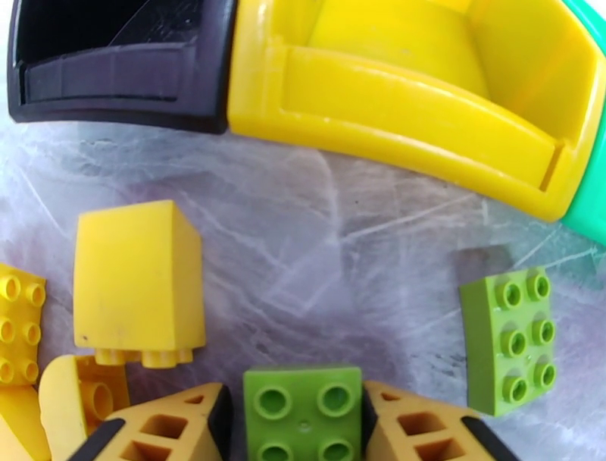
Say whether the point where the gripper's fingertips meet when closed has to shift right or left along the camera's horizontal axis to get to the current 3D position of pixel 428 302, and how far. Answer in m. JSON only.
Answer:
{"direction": "right", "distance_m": 0.045}

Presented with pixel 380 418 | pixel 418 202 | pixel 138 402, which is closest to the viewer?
pixel 380 418

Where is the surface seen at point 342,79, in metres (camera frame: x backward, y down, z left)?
(-0.077, -0.042, -0.013)

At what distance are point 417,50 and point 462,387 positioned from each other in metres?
0.159

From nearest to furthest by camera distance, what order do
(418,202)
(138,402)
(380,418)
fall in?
(380,418) → (138,402) → (418,202)

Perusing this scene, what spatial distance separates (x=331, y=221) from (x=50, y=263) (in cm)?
11.8

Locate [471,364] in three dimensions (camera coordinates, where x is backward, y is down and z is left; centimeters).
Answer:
(-9.2, 4.5, -6.3)

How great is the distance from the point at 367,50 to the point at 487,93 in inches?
2.67

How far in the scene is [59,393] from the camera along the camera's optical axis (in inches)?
2.42

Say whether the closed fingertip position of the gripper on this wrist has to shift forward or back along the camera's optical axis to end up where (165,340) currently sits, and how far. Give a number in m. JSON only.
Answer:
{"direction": "back", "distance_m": 0.022}

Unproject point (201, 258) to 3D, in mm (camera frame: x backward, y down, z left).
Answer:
(-106, 7, 31)

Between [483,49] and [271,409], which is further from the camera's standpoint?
[483,49]

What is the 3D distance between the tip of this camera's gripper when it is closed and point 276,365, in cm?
1.3

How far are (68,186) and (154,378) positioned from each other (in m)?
0.091

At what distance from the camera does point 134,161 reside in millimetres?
117

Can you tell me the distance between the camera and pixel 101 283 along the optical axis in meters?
0.072

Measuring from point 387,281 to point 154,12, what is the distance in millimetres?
203

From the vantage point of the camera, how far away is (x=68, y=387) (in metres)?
0.063

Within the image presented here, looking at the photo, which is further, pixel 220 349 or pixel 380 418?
pixel 220 349

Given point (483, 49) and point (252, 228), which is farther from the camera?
point (483, 49)

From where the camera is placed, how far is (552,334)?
0.076 metres

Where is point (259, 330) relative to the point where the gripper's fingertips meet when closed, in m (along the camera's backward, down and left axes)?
(-0.010, -0.019, 0.013)

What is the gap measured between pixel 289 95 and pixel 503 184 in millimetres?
70

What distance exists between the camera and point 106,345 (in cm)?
6.7

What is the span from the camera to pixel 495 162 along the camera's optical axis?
0.079 meters

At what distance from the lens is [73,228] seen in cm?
10.9

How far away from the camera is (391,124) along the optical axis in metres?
0.080
